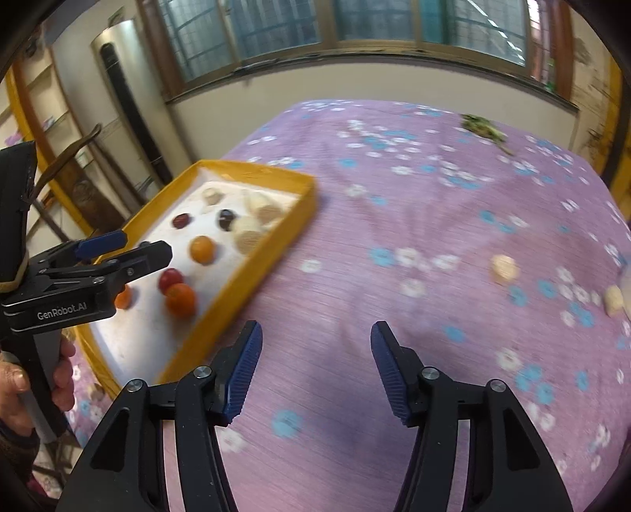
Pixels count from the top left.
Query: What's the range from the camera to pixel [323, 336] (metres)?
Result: 0.191 meters.
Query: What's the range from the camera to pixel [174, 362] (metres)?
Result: 0.154 meters.
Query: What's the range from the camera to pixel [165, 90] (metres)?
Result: 1.266 meters.
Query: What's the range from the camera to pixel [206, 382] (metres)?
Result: 0.070 meters.
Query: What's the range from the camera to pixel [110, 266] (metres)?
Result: 0.095 meters.
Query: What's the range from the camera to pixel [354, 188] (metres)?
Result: 0.297 meters.
